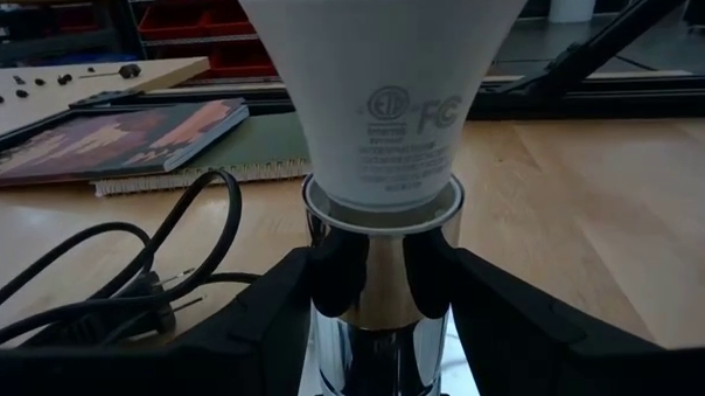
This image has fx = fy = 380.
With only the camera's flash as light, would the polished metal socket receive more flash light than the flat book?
Yes
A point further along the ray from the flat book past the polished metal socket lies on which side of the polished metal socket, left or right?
Right
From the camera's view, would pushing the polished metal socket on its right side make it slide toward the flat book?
Yes
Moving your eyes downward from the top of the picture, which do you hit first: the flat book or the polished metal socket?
The flat book
